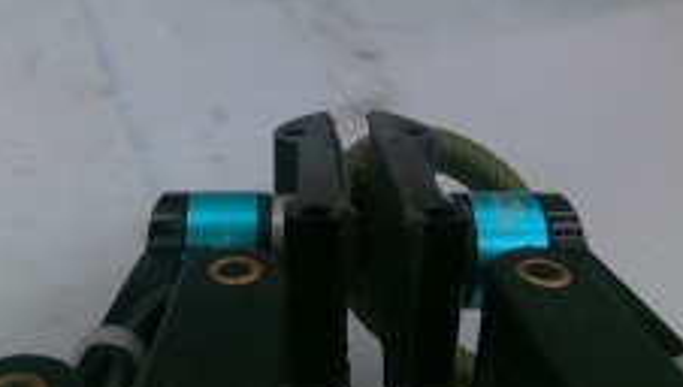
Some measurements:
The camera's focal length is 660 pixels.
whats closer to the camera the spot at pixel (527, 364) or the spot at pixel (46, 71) The spot at pixel (527, 364)
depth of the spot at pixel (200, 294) 69 millimetres
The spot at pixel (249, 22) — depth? 163 millimetres
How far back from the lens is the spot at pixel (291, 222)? 81 millimetres
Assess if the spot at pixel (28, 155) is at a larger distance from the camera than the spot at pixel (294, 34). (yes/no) No
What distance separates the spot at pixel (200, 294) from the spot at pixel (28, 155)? 84 millimetres
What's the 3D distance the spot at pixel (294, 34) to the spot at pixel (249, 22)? 12 millimetres
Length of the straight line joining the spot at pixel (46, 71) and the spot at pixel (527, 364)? 125 millimetres
